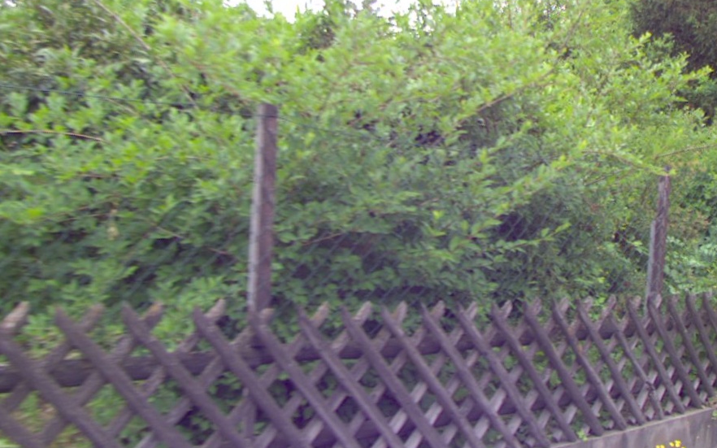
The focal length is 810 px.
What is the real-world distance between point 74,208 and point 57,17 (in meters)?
1.37

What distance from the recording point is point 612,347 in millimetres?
4766

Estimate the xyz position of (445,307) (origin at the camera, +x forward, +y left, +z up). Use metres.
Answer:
(3.86, -0.42, -0.39)

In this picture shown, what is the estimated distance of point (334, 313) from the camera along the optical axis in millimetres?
3351

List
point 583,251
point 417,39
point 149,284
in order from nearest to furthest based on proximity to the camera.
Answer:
point 417,39 → point 149,284 → point 583,251

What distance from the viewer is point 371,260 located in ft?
12.3

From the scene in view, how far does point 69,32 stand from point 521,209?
256 centimetres

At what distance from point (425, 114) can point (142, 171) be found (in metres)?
1.29

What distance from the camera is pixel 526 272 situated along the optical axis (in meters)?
4.68

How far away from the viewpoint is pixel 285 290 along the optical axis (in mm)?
3711

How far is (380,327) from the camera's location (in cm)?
364

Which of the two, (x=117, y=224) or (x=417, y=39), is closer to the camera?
(x=417, y=39)

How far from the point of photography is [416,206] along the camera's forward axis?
12.7ft

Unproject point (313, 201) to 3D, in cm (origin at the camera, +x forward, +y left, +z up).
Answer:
(341, 19, 9)

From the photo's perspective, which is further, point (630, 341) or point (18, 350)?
point (630, 341)

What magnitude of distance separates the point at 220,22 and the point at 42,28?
5.49 feet

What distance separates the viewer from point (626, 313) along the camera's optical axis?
182 inches

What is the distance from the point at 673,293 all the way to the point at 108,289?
3.55m

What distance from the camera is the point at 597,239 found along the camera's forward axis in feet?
19.4

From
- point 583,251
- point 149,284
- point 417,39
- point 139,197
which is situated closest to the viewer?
point 417,39

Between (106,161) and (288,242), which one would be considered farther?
(288,242)

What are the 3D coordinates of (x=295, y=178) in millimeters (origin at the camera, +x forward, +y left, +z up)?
(3597, 276, 191)

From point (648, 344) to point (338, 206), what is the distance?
2447 mm
